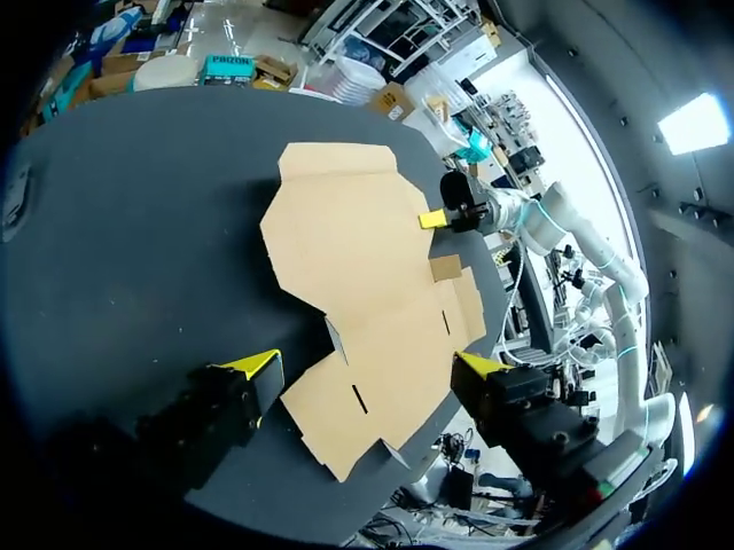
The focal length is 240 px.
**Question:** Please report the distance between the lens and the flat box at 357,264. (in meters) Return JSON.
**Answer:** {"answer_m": 0.273}

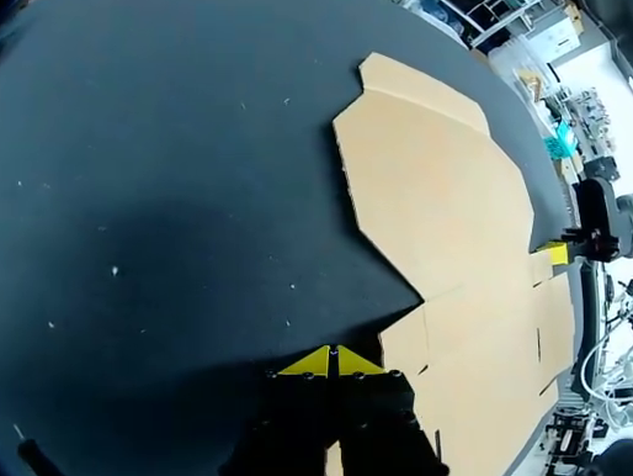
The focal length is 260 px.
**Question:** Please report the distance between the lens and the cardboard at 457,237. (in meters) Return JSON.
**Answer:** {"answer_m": 0.152}

